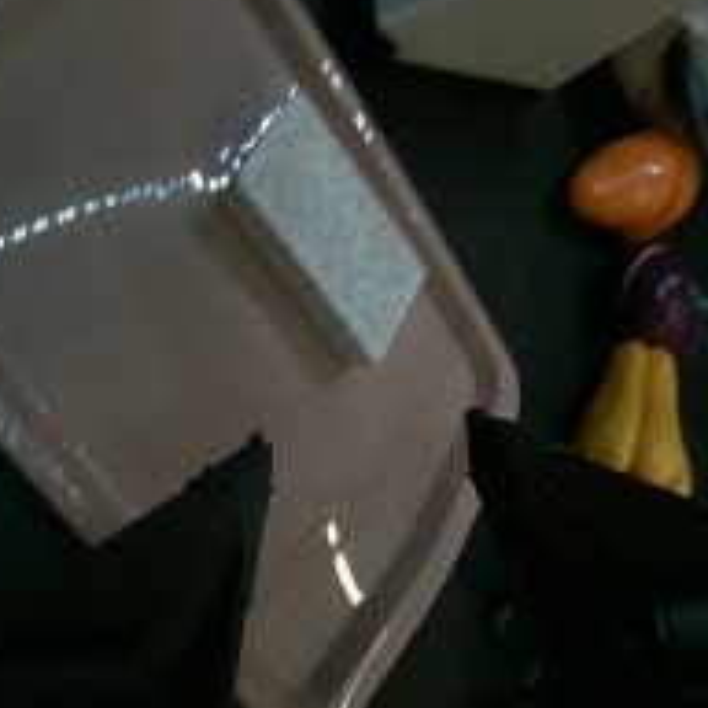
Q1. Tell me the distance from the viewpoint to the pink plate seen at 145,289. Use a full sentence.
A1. The estimated depth of the pink plate seen at 145,289 from the camera is 20.5 cm.

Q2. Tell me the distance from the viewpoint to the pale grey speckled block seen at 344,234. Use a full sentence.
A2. The estimated depth of the pale grey speckled block seen at 344,234 from the camera is 22.2 cm.

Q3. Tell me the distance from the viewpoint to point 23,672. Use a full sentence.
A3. The estimated depth of point 23,672 from the camera is 6.8 cm.

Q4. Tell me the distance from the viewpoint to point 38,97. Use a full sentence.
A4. The estimated depth of point 38,97 from the camera is 19.2 cm.

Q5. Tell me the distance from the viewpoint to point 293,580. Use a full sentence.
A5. The estimated depth of point 293,580 from the camera is 22.6 cm.

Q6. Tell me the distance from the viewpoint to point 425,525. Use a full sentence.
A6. The estimated depth of point 425,525 from the camera is 25.5 cm.

